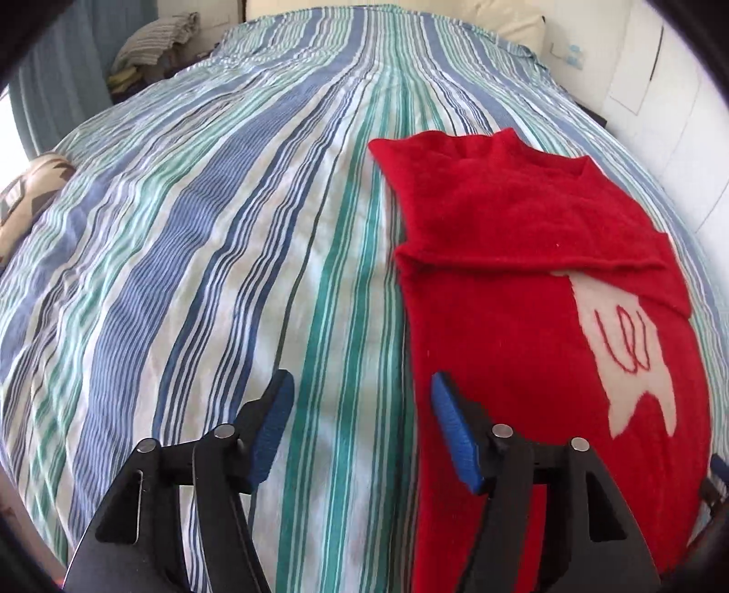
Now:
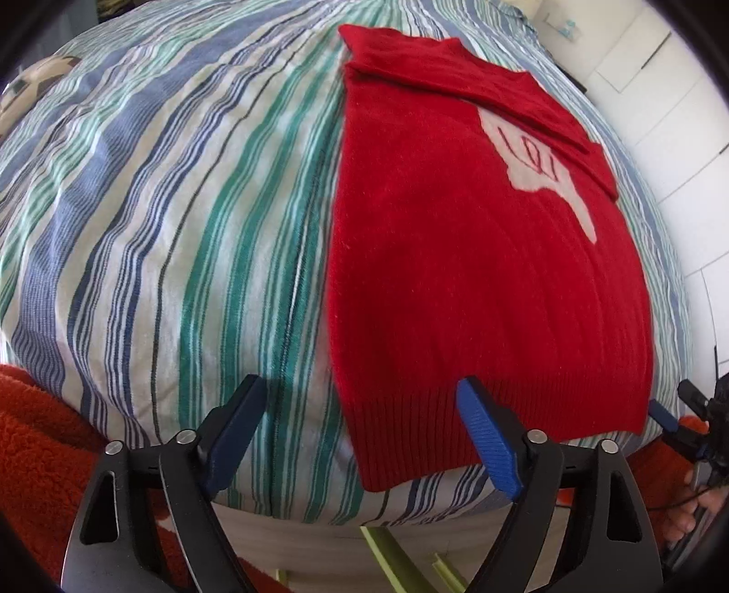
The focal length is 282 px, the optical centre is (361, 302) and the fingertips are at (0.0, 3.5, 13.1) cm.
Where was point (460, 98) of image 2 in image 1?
[550, 273]
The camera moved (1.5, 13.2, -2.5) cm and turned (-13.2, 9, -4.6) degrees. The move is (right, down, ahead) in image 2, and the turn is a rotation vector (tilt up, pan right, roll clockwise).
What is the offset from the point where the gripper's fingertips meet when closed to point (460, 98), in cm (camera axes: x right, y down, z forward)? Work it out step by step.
In image 1: (550, 273)
Lens distortion: too large to triangulate
Depth by eye ≈ 19.3 cm
Right of the camera ≈ 8.8 cm
Down from the camera ≈ -18.2 cm
From the fingertips = (right, down, depth) - fingertips = (8.8, -18.2, 19.3) - (0.0, 3.5, 13.1) = (8.8, -21.7, 6.2) cm
Between the fingers? no
